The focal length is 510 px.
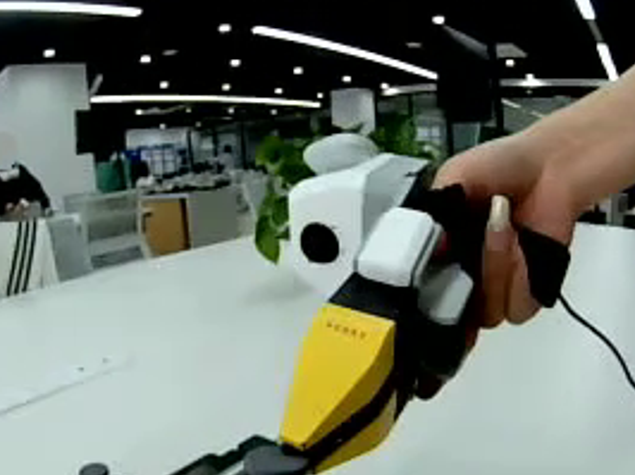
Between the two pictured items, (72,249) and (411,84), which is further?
(411,84)

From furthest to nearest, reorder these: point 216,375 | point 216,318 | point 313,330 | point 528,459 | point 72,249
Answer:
1. point 72,249
2. point 216,318
3. point 216,375
4. point 528,459
5. point 313,330

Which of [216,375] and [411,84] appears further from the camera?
[411,84]

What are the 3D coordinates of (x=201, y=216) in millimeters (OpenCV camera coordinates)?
(-939, -189, 4084)

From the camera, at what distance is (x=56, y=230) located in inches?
46.86

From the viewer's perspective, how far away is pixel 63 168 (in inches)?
172.41

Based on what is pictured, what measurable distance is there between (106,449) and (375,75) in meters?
5.358

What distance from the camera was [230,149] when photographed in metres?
5.118

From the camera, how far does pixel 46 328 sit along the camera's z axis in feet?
2.516

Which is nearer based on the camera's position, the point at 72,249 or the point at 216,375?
the point at 216,375

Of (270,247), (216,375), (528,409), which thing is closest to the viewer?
(528,409)

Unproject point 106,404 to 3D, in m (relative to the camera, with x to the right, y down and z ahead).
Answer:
(-0.224, 0.174, 0.483)

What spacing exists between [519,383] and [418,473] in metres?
0.206

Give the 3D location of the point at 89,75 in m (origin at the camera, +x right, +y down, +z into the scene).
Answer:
(-2.334, -1.825, 4.833)

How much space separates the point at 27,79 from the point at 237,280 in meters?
4.406

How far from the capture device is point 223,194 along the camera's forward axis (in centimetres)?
420.1

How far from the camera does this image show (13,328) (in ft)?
2.552

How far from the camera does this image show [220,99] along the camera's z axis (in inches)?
197.97

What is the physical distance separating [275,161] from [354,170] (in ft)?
2.100

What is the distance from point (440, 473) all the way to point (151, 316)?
592mm

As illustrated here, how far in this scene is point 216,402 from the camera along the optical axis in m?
0.487

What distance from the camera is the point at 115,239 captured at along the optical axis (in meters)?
2.885

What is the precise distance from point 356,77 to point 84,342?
5060 millimetres
